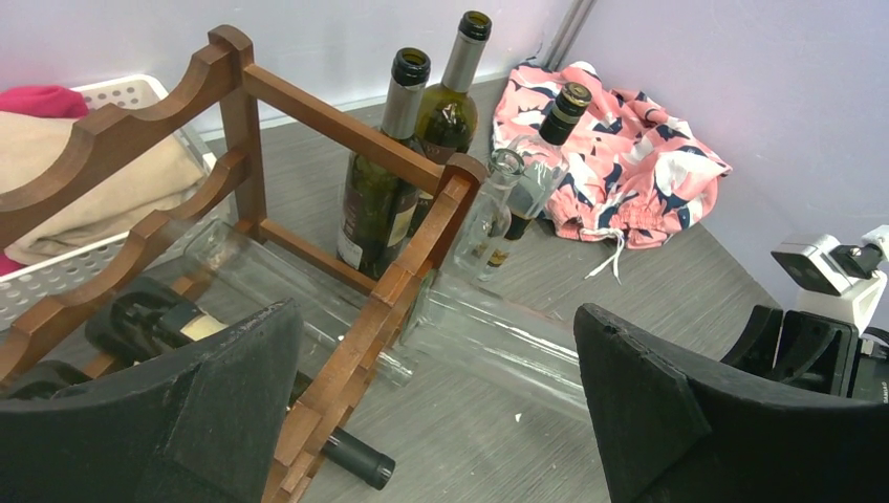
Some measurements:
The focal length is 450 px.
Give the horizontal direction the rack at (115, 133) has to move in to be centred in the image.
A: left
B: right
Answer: B
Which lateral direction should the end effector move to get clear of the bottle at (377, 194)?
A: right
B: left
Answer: A
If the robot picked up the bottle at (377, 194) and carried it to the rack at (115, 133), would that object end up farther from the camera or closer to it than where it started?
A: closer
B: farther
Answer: A
